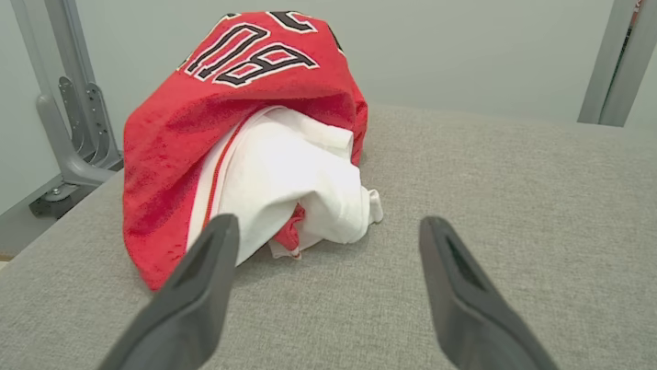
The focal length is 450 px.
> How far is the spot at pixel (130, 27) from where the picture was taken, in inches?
34.3
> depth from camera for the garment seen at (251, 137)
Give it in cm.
28.2
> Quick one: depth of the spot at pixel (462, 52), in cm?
75.2
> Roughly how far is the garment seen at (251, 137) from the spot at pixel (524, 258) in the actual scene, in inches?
7.3
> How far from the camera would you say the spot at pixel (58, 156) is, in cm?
88.6
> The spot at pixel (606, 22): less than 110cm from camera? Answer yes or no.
Yes.
